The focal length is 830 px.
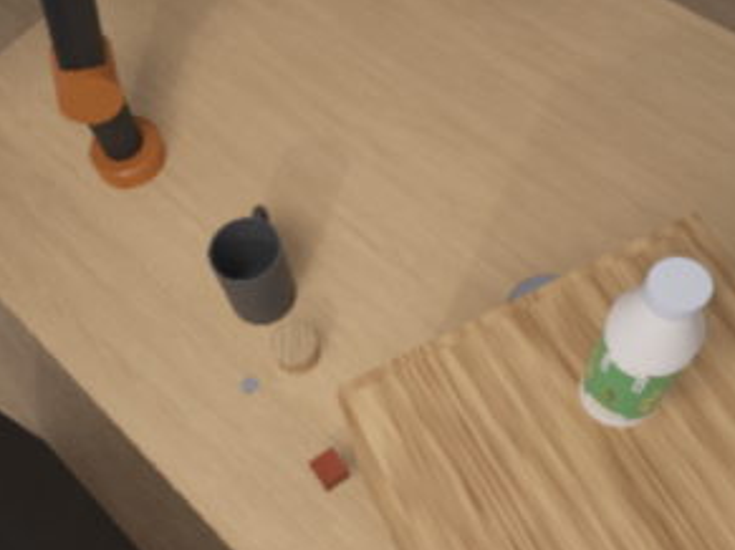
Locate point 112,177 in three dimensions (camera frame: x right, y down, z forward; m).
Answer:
(-0.314, -0.119, 1.002)

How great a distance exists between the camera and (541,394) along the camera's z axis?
0.577 meters

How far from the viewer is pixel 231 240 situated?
35.03 inches

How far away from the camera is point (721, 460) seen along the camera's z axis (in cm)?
54.8

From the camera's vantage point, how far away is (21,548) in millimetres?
936

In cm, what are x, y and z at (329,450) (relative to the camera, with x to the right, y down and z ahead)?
(-3.9, 17.6, 81.9)

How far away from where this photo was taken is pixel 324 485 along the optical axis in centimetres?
80.3

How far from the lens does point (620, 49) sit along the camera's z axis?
1.060 m

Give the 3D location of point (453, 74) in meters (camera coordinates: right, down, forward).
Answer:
(0.102, -0.246, 1.065)

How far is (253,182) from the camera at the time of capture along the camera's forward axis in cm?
101.5

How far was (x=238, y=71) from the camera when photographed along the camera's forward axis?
1099 millimetres

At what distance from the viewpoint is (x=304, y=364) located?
2.852ft
